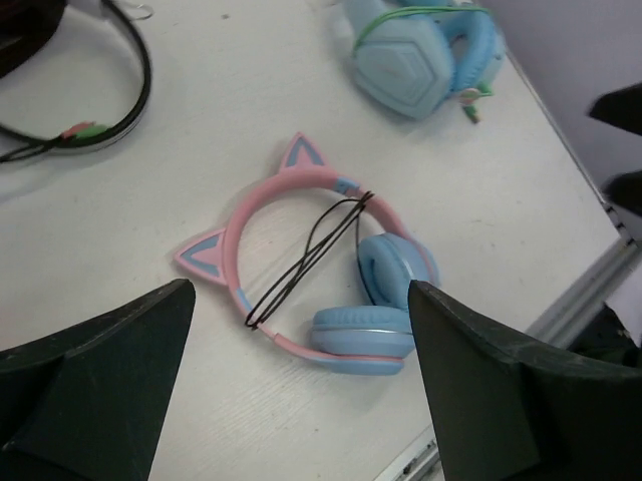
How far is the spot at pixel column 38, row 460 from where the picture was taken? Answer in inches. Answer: 2.8 inches
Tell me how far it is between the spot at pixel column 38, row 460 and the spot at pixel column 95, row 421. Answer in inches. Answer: 0.6 inches
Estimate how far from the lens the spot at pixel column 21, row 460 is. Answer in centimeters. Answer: 6.8 centimeters
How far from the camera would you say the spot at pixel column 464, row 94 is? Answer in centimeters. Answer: 43.7 centimeters
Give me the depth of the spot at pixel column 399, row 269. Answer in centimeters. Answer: 33.5 centimeters
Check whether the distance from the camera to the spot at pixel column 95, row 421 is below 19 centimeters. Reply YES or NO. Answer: YES
